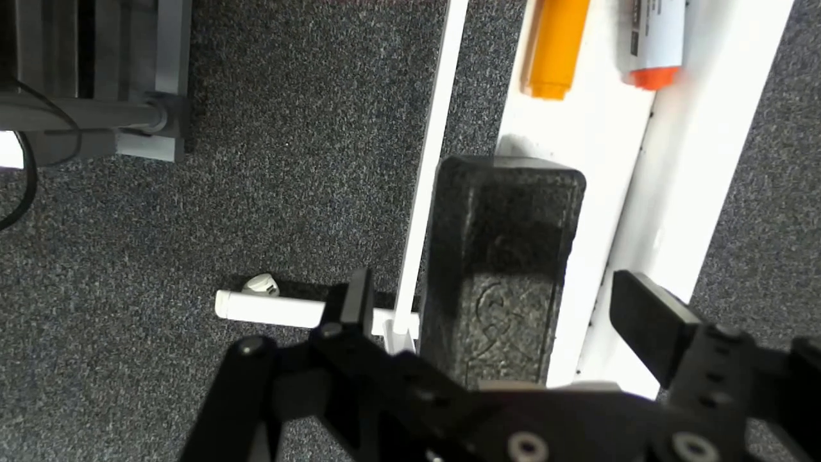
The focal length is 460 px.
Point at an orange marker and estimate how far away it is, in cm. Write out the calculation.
Position in the image: (558, 47)
Opposite edges: (536, 43), (579, 52)
Span in pixels = √((579 − 536)² + (52 − 43)²) = 44 px
Physical span ≈ 1.7 cm
Depth = focal length × physical span / span in pixels = 460 × 1.7 / 44 = 17.8 cm
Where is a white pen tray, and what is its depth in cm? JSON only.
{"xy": [600, 167], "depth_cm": 20.6}
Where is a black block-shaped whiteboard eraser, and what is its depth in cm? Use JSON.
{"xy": [507, 256], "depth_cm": 16.9}
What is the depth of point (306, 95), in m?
0.855
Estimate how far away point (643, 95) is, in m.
0.200
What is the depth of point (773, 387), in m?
0.115
